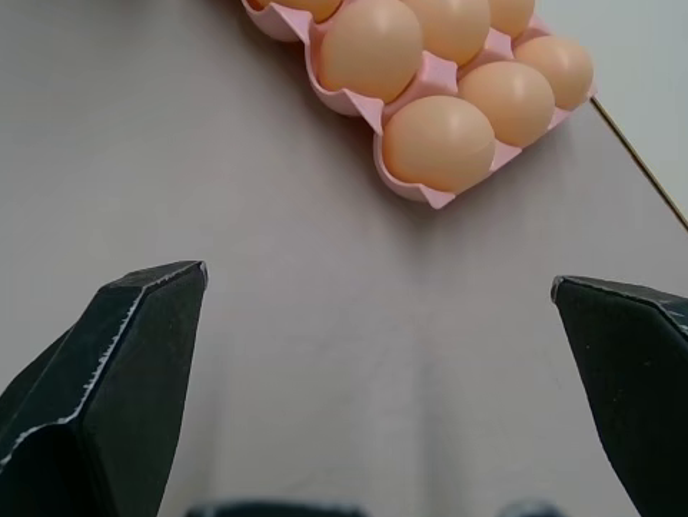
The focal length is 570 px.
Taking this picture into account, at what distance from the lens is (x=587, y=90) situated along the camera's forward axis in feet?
0.857

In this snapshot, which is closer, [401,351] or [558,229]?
[401,351]

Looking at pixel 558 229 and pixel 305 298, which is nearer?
pixel 305 298

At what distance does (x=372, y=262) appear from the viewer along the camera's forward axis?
0.705 feet

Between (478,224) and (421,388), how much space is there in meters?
0.082

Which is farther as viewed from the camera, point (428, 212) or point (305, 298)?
point (428, 212)

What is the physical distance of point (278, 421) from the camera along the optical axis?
174 mm

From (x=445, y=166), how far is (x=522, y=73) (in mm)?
64

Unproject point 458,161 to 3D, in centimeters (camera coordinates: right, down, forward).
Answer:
(4.2, -3.6, 20.7)

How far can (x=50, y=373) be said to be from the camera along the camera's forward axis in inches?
2.40

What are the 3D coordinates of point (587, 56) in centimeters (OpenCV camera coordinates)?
(11.3, -9.4, 26.0)

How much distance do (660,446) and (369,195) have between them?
168mm

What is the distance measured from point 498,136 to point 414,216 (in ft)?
0.157

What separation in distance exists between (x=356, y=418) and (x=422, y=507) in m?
0.034

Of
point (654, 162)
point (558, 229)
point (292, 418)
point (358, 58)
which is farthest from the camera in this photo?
point (654, 162)

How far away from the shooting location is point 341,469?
175mm

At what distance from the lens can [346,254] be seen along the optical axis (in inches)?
8.37

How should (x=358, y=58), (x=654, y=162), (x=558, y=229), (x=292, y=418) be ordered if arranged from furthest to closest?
(x=654, y=162) > (x=558, y=229) > (x=358, y=58) > (x=292, y=418)

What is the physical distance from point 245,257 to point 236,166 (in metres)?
0.039

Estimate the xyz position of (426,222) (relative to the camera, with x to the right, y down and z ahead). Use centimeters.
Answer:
(3.4, -1.5, 23.4)

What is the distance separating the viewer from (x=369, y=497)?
6.84 inches

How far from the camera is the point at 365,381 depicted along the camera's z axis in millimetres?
191

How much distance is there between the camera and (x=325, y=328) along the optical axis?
0.195 metres
